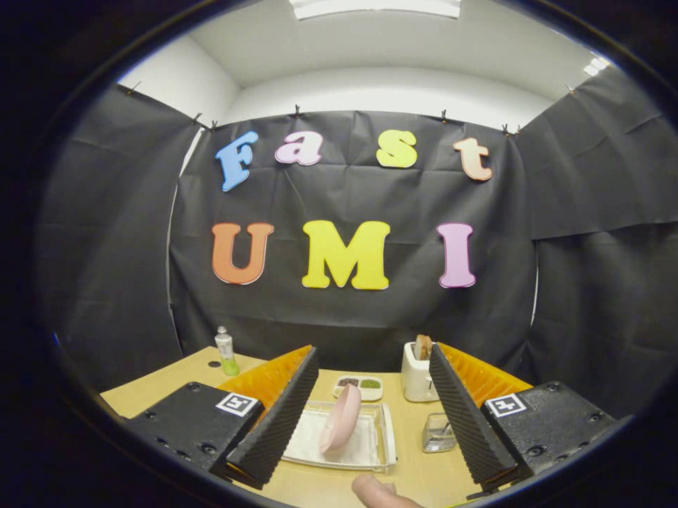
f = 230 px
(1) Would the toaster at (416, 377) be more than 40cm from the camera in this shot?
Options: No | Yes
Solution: Yes
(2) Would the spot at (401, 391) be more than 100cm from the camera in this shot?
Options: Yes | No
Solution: No
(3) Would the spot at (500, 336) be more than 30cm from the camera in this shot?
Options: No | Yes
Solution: Yes
